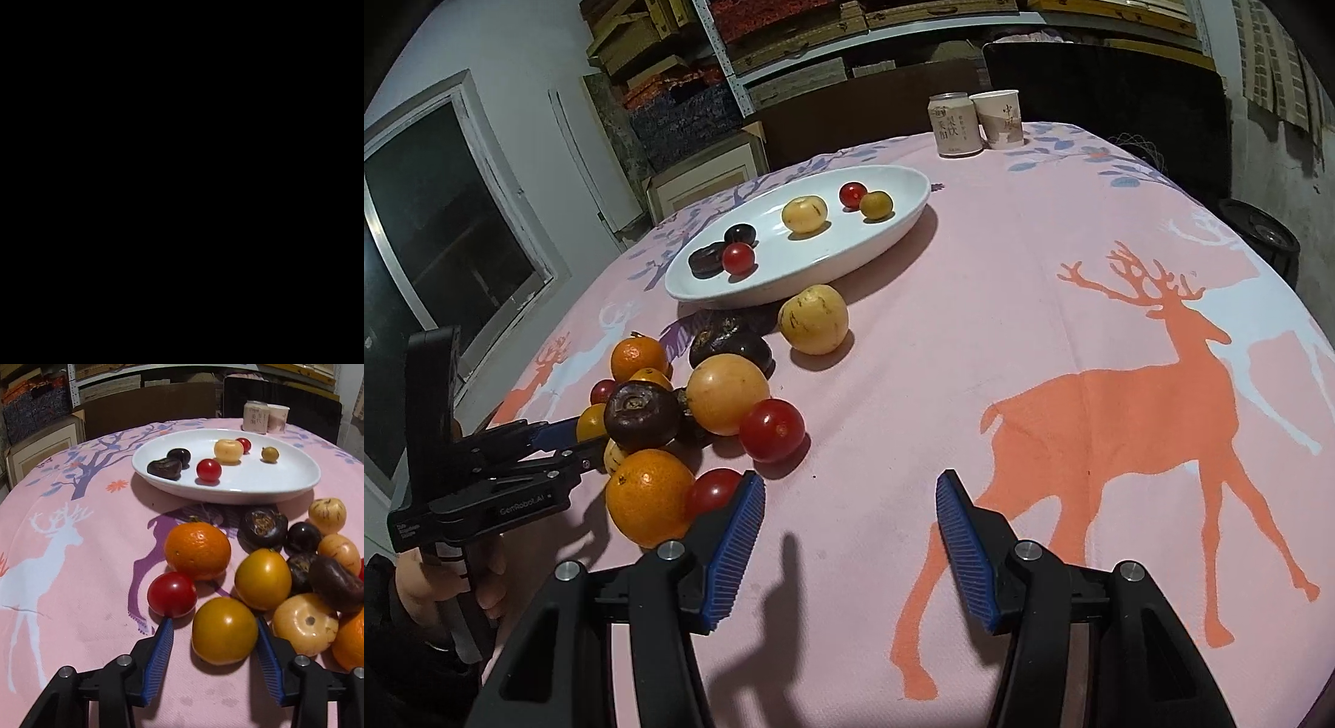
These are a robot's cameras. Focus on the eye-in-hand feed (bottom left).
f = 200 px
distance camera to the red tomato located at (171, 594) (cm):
11.6
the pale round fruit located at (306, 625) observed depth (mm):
101
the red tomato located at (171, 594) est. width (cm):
3.0
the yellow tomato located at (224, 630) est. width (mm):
35
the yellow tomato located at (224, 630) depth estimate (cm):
9.8
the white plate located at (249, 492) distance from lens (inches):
6.5
